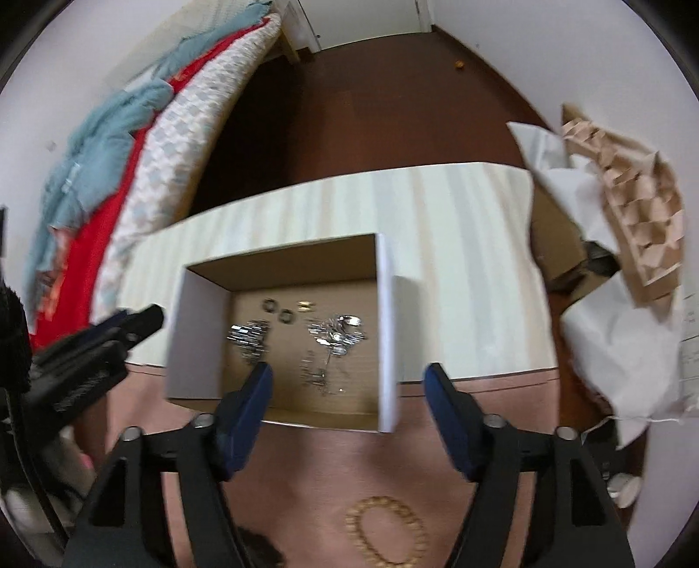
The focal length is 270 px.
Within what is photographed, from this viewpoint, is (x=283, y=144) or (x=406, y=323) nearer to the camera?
(x=406, y=323)

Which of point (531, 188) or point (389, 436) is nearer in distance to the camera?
point (389, 436)

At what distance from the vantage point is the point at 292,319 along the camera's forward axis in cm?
24.3

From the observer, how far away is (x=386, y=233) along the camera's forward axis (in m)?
0.246

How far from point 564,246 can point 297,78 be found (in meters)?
1.726

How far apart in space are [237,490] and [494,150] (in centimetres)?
111.5

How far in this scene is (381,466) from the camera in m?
0.184

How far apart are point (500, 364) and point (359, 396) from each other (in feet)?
0.382

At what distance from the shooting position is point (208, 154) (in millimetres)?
558

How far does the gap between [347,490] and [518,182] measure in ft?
1.211

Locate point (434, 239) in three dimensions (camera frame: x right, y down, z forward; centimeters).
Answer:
(7.8, -5.3, 23.2)

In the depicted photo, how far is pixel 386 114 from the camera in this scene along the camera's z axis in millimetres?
942

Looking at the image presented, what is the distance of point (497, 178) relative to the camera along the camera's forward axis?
0.779 feet

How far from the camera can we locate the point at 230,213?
31.4 cm

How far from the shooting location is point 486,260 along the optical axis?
212 mm

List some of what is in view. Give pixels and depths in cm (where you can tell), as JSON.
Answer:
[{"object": "gold beaded bracelet", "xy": [385, 531]}, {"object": "open cardboard box", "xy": [196, 332], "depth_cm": 22.0}, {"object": "cardboard divider insert", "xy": [634, 210]}]

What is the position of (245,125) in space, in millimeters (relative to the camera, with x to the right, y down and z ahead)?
(-572, -964, 1205)

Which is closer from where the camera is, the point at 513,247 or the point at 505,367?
the point at 505,367
